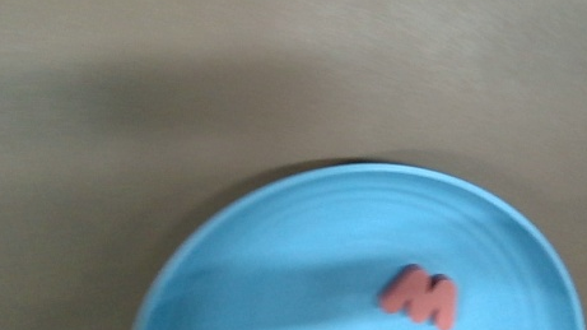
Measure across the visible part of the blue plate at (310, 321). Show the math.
Physical size: about 18.8 cm
Edges: (136, 321), (582, 321)
Size in pixels = 582 - 136 = 446 px
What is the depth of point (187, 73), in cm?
20.2
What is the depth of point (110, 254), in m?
0.215
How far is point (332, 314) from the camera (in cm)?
22.6
